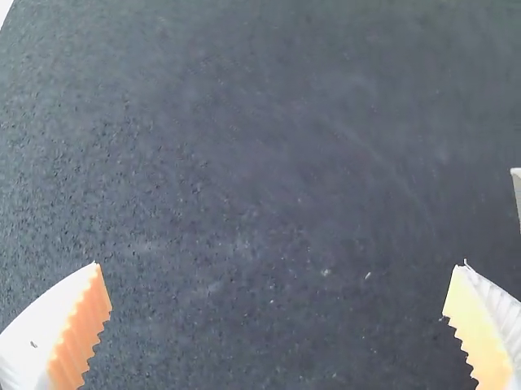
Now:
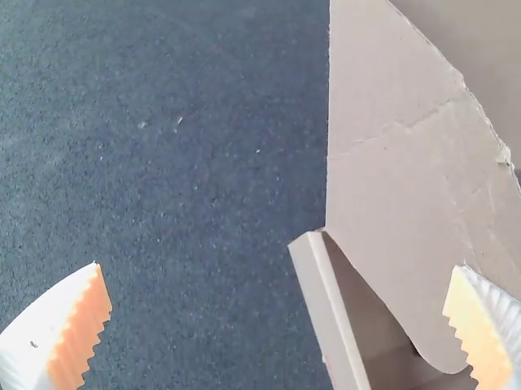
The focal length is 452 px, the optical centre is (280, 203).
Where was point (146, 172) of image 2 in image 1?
[324, 327]
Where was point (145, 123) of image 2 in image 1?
[328, 270]
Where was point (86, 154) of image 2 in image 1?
[253, 292]
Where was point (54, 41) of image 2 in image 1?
[214, 131]
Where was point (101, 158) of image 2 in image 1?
[271, 301]
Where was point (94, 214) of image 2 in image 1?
[254, 362]
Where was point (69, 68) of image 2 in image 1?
[234, 175]
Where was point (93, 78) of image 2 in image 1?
[266, 197]
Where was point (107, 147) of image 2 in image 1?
[280, 289]
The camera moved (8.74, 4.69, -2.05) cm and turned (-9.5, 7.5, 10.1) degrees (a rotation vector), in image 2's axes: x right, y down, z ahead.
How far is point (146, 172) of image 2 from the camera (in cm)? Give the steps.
Match in image 1: (324, 327)
Lens distortion: too large to triangulate
Estimated depth ≈ 28.1 cm
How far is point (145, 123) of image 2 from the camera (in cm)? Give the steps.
Match in image 1: (328, 270)
Lens distortion: too large to triangulate
Estimated depth ≈ 28.7 cm
